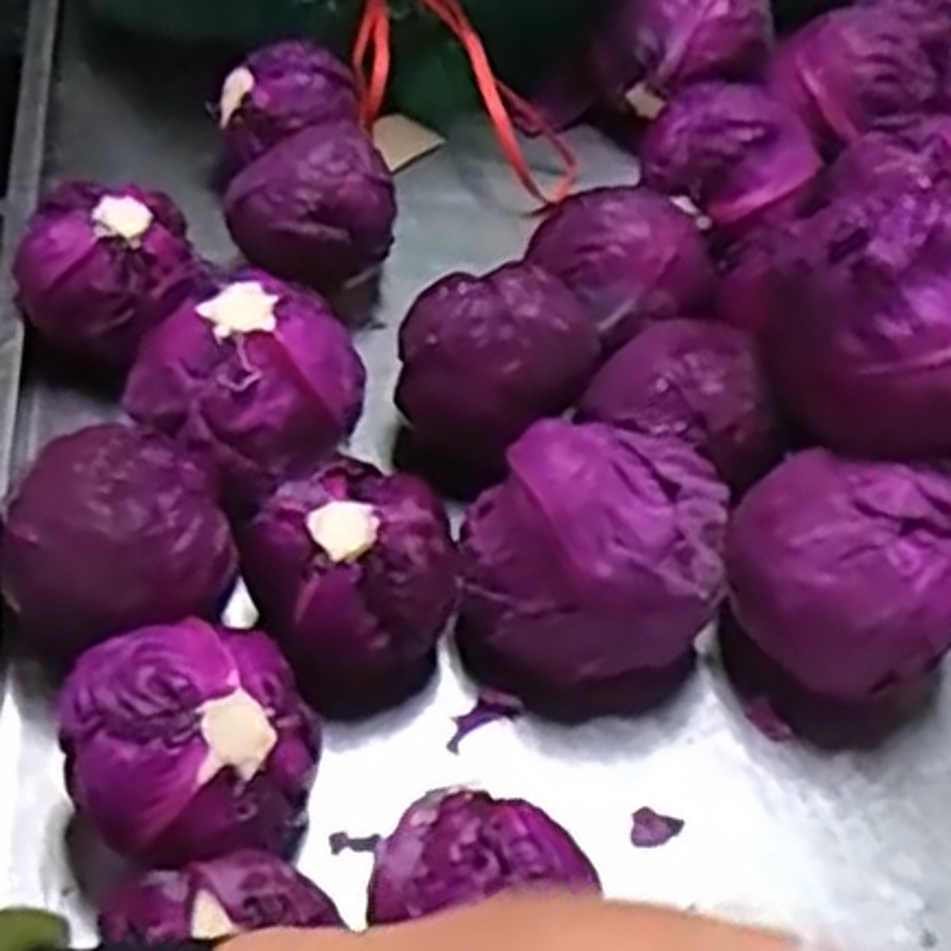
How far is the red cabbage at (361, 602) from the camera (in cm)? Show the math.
Endpoints: (347, 456), (347, 717)
Real span ≈ 13.9 cm
Span in the image = 717 − 456 = 261 px
Focal length ≈ 1400 px
Distance from the camera = focal length × real span / span in the image = 1400 × 13.9 / 261 = 74.6 cm
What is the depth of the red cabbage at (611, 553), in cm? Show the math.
Endpoints: (460, 548), (723, 548)
Real span ≈ 13.7 cm
Span in the image = 723 − 460 = 263 px
Distance from the camera = focal length × real span / span in the image = 1400 × 13.7 / 263 = 72.9 cm
